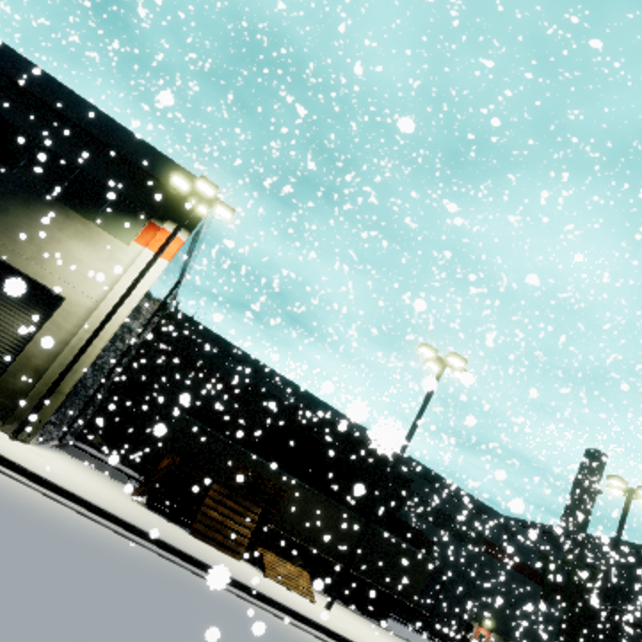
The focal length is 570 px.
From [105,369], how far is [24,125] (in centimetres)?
1181

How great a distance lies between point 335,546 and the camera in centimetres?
2851

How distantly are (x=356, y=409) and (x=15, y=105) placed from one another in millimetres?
21912

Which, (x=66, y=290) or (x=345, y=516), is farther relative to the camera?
(x=345, y=516)

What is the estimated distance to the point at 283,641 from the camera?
1180 cm

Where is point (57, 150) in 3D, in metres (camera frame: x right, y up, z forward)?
(-9.41, 6.23, 21.40)

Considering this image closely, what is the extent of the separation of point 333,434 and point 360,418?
1194 inches

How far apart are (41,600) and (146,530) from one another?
25.8ft

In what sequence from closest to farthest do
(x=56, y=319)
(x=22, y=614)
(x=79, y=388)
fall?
(x=22, y=614) < (x=56, y=319) < (x=79, y=388)

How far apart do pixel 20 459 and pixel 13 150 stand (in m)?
12.0

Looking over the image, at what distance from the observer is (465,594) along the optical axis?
4641 centimetres

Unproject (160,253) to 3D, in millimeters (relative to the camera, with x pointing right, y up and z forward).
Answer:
(-5350, 2346, 19948)

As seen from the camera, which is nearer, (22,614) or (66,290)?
(22,614)

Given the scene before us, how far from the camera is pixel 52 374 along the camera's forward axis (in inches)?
783

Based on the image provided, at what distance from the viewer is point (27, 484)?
13.3 m

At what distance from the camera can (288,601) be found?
1593 cm

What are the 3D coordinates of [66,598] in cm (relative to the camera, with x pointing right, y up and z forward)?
(-291, -320, 712)

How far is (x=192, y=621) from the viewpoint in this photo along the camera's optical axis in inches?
368

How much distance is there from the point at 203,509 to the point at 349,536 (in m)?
11.5

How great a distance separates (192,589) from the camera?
471 inches

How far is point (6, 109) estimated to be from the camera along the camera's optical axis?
21106mm

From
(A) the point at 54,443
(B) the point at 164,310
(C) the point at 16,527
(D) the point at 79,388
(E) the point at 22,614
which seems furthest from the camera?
(B) the point at 164,310

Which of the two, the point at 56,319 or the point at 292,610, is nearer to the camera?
the point at 292,610
